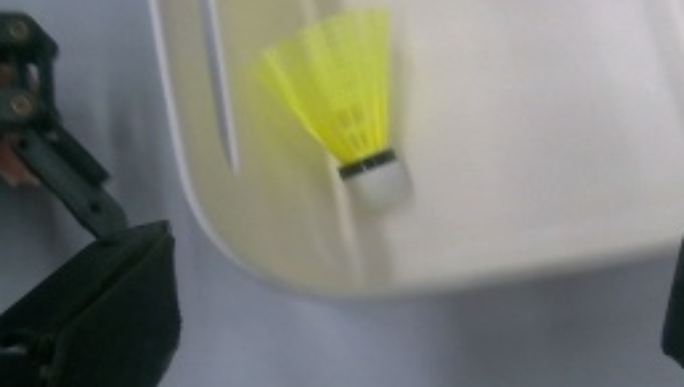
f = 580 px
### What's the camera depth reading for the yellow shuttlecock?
I'd say 25.7 centimetres.

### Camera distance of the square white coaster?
This photo doesn't show any square white coaster.

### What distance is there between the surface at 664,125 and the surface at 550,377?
roughly 13.6 centimetres

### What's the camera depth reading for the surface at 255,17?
25.7 centimetres, roughly.

